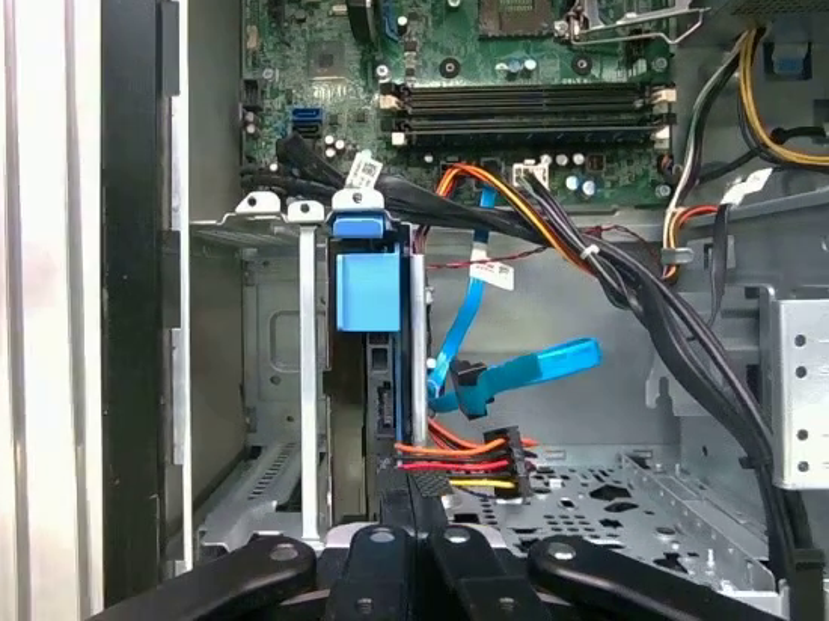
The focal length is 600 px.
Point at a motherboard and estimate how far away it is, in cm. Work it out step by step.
Position in the image: (409, 41)
Endpoints: (244, 54), (671, 54)
Apparent span = 671 - 244 = 427 px
True span ≈ 24.3 cm
Distance = focal length · true span / apparent span = 600 · 24.3 / 427 = 34.1 cm
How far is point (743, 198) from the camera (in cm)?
26.2
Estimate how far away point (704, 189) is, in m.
0.340
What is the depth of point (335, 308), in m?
0.206
